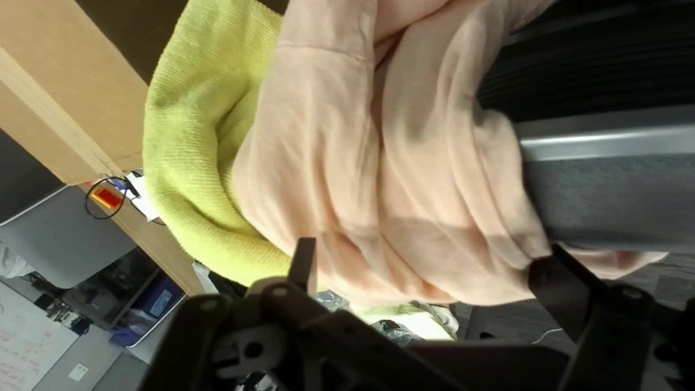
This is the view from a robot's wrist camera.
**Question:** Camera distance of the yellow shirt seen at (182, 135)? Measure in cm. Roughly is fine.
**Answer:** 21

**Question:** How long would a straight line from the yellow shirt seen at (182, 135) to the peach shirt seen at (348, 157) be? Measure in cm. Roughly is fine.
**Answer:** 11

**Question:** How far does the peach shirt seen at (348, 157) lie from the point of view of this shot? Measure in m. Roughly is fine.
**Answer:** 0.15

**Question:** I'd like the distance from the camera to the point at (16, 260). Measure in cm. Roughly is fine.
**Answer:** 147

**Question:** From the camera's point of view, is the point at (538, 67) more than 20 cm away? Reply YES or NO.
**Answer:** YES

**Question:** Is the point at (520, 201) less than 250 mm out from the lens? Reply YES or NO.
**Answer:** YES

